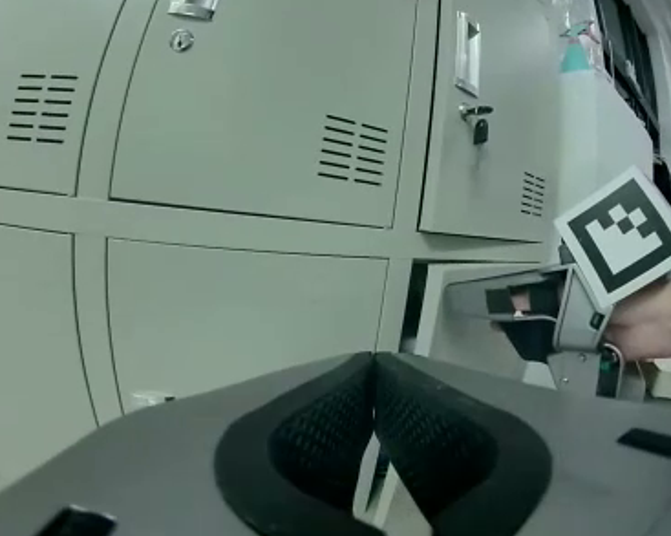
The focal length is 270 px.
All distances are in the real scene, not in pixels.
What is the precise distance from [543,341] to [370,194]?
0.208 meters

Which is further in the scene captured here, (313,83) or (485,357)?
(485,357)

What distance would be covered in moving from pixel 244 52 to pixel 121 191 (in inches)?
6.21

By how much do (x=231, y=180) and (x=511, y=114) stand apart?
0.358 metres

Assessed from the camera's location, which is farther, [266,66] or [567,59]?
[567,59]

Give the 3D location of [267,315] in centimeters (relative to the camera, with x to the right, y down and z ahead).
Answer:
(-6.3, 4.5, 26.2)

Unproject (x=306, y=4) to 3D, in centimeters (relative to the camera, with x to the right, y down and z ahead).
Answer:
(-3.6, -25.0, 19.5)

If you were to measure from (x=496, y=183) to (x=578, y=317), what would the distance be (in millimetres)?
231

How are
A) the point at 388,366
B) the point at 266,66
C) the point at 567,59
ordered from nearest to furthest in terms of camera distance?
the point at 388,366, the point at 266,66, the point at 567,59

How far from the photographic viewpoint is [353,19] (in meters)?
0.212

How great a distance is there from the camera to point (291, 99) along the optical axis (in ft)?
0.718

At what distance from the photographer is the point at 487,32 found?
24.8 centimetres

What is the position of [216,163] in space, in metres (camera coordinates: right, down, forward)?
(-0.102, -0.084, 0.215)

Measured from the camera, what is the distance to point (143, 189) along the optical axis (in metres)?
0.202

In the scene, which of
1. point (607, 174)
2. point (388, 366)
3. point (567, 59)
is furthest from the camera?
point (567, 59)

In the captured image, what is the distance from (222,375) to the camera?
0.858ft

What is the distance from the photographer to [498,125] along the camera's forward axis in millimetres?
286

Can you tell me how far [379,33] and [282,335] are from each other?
326 millimetres

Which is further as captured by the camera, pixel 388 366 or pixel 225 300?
pixel 225 300

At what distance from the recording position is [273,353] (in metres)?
0.273

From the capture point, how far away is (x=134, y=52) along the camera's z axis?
16.7cm

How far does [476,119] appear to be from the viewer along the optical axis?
0.879 feet

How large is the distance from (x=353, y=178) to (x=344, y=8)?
18.1 centimetres
